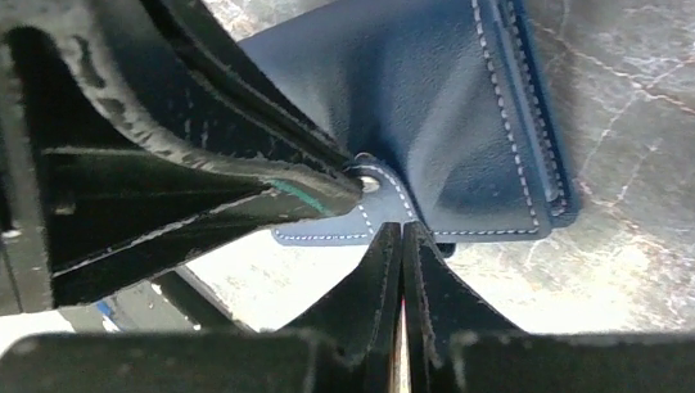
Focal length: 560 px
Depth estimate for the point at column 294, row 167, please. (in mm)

The camera is 125 mm from the point at column 294, row 167.

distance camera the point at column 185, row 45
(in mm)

Somewhere near 97 mm.

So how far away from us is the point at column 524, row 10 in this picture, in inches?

I'd say 5.2 in.

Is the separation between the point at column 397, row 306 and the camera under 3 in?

No.

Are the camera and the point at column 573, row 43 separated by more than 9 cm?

Yes.

